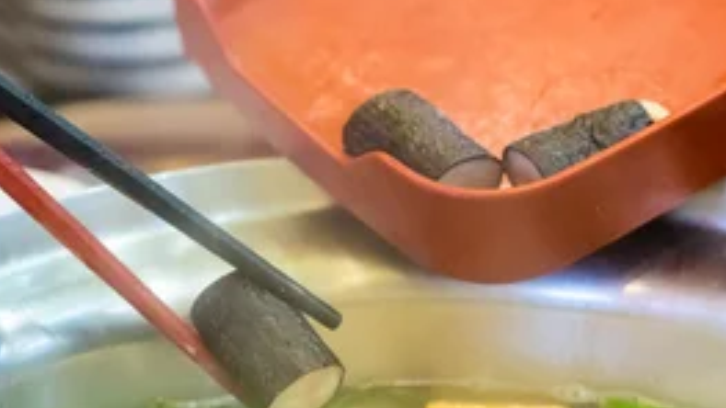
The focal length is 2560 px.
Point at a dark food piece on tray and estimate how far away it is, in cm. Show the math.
Position in the image: (578, 139)
Endpoints: (506, 169), (661, 106)
Size in the image = sqrt((661 - 506)^2 + (169 - 106)^2) = 167 px
Actual size: about 3.5 cm
Distance = focal length * actual size / size in the image = 2560 * 3.5 / 167 = 53.7 cm
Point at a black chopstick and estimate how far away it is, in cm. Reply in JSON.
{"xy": [67, 141], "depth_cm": 52.6}
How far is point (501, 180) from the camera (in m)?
0.552
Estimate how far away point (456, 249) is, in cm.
55.2
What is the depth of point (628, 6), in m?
0.600
